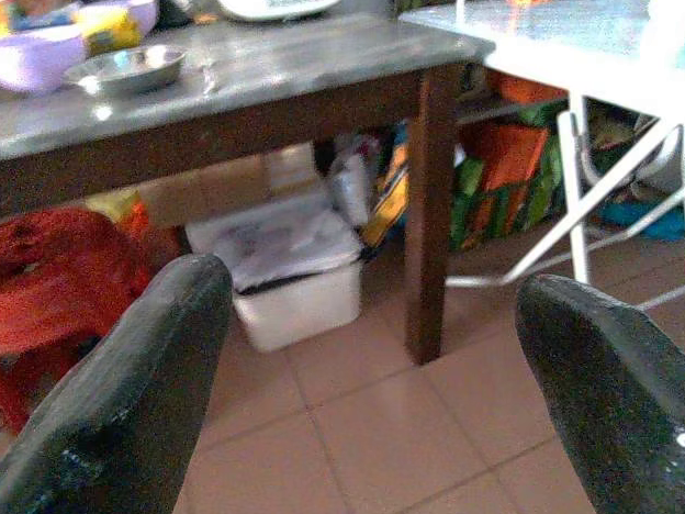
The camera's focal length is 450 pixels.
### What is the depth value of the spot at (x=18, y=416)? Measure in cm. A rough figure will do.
about 83 centimeters

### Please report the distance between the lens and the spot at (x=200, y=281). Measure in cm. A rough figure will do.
about 9 centimeters

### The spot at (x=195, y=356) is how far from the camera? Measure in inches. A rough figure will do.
about 3 inches

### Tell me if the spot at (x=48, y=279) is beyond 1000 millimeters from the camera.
no

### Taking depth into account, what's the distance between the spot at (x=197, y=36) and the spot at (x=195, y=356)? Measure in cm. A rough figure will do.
about 91 centimeters

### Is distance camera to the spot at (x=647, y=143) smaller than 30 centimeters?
no

